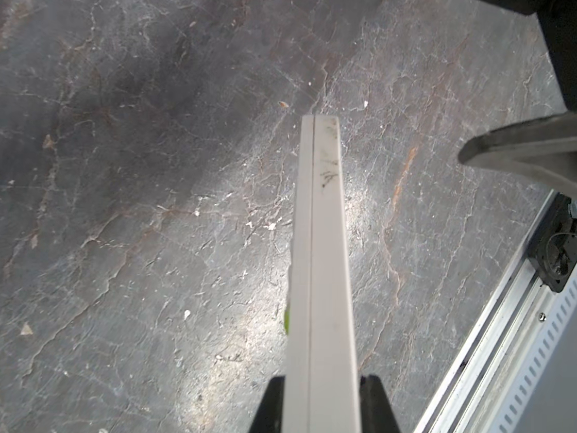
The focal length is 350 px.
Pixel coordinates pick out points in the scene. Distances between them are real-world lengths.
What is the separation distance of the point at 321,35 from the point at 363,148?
0.08 metres

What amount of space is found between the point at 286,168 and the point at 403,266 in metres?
0.13

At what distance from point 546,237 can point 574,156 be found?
274 millimetres

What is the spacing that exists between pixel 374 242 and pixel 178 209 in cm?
14.4

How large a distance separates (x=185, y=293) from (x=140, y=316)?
2.6cm

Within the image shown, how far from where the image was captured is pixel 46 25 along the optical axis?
181 millimetres

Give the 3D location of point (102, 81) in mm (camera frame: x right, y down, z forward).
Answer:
(-97, -68, 191)

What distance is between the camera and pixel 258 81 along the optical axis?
0.725 ft

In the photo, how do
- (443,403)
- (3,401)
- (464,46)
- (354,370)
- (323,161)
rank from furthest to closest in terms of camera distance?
1. (443,403)
2. (464,46)
3. (3,401)
4. (323,161)
5. (354,370)

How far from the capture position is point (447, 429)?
0.32 meters

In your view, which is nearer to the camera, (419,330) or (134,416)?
(134,416)

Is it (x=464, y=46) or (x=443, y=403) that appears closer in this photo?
(x=464, y=46)

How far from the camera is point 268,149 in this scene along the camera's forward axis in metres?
0.23

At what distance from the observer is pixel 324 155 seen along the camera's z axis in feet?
0.39

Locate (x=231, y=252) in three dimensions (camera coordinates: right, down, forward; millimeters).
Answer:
(-35, 20, 224)

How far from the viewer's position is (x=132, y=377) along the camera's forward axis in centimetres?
21.0

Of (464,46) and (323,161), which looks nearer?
(323,161)

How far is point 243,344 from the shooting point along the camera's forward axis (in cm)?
23.2

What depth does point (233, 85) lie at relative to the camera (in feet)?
0.71

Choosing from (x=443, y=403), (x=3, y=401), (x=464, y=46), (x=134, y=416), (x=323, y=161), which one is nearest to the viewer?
(x=323, y=161)

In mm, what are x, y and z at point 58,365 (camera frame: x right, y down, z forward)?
(-119, 72, 198)

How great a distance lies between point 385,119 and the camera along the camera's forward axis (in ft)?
0.85

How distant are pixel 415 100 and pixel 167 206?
20.0 centimetres
